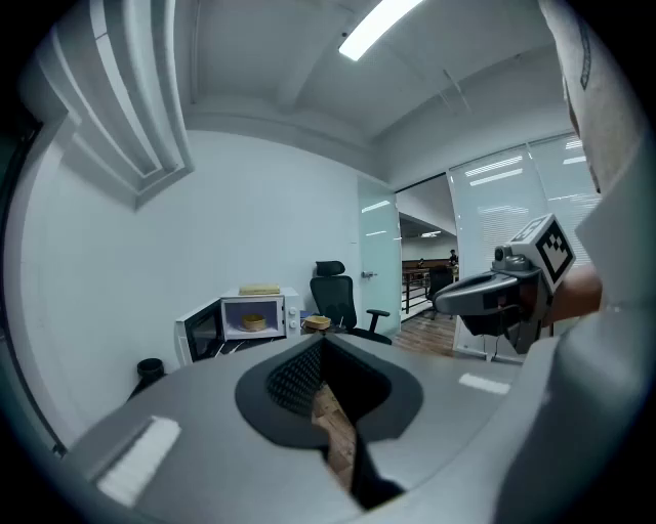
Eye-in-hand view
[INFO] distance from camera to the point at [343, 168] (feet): 6.3
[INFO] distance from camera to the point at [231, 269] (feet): 3.9
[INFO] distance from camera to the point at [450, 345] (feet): 5.2
